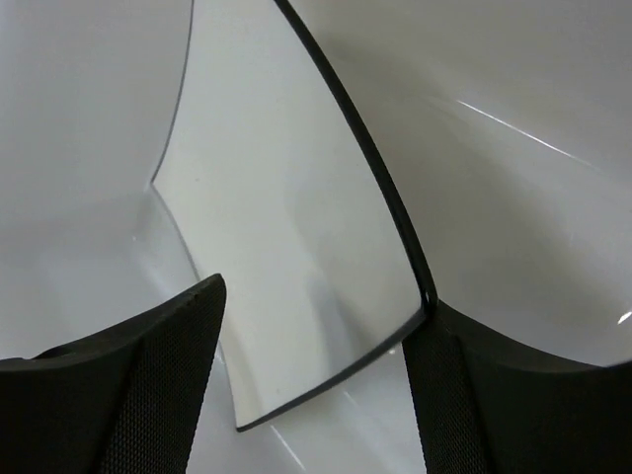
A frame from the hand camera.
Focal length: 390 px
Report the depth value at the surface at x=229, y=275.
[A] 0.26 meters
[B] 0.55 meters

[A] 0.26 meters

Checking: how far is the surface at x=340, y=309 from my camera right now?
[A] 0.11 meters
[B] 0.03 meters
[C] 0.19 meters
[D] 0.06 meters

[C] 0.19 meters

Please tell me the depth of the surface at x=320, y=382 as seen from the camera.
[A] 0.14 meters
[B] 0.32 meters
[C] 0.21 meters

[C] 0.21 meters

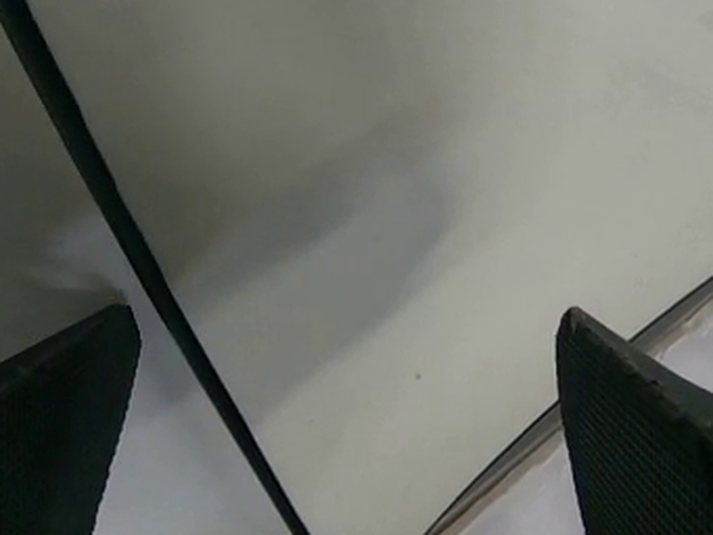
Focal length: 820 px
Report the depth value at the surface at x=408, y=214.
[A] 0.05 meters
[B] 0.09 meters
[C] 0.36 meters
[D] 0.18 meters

[D] 0.18 meters

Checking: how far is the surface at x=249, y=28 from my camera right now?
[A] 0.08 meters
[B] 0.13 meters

[B] 0.13 meters

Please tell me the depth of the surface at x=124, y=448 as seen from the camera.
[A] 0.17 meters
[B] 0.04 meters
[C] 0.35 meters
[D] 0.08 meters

[A] 0.17 meters

